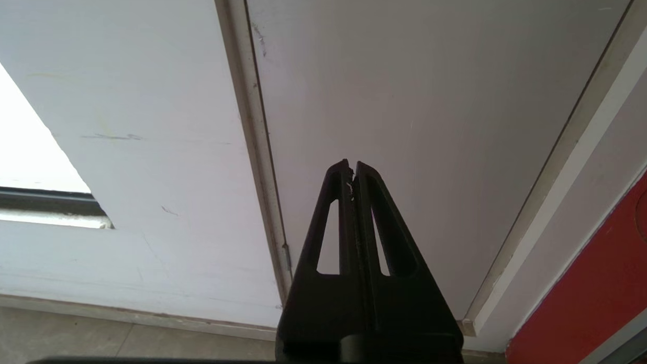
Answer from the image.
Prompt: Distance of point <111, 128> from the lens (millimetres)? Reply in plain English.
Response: It's 639 mm away.

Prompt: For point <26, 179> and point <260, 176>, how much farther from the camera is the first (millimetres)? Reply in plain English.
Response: 197 mm farther.

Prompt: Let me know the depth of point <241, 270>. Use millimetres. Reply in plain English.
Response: Its depth is about 911 mm.

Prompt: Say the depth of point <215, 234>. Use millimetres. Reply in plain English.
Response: That's 816 mm.

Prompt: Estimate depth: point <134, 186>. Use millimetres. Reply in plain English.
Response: It's about 739 mm away.

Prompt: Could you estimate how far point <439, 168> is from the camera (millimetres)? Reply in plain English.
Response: 641 mm from the camera.

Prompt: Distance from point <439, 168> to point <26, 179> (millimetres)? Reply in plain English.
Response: Roughly 1045 mm in a straight line.

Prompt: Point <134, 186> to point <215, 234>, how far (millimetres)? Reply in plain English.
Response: Looks like 207 mm.

